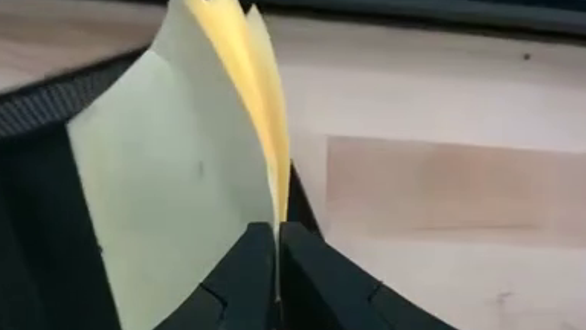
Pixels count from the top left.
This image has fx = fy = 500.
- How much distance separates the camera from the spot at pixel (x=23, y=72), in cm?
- 20 cm
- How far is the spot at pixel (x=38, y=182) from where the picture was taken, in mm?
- 189 mm
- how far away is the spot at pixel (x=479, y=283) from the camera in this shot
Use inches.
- 9 in
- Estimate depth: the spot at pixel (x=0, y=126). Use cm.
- 19 cm
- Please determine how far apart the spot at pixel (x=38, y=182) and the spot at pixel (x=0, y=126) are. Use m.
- 0.03 m
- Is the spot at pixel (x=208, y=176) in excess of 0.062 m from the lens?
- yes
